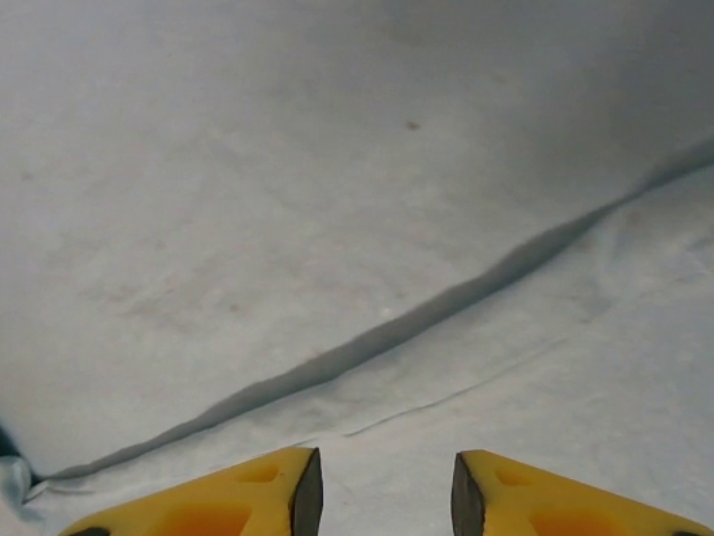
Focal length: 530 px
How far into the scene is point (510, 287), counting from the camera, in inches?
5.1
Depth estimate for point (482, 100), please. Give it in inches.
4.5
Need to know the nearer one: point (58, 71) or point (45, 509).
point (58, 71)
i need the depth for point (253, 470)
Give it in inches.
3.2
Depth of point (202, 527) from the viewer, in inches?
2.9
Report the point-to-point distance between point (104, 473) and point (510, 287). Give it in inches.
9.9
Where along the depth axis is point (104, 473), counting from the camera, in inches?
11.1
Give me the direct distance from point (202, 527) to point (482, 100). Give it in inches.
3.8
